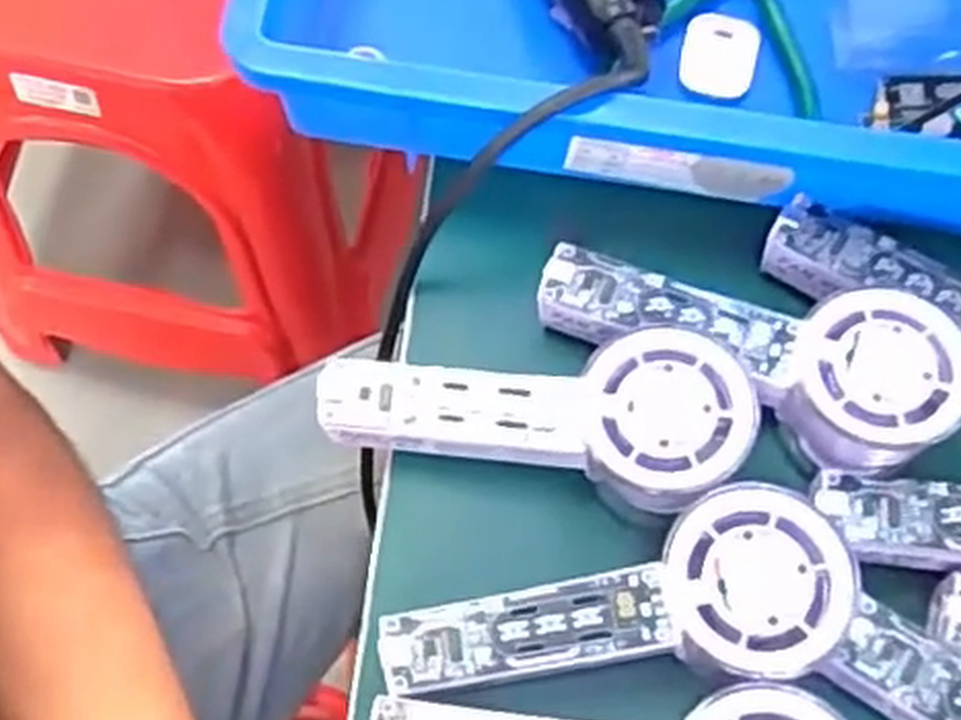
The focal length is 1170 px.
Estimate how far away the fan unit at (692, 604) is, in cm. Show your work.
Edge pixels: (380, 619), (856, 598)
True size ≈ 15.5 cm
Size in pixels = √((856 − 380)² + (619 − 598)²) = 476 px
Depth = focal length × true size / size in pixels = 1170 × 15.5 / 476 = 38.1 cm
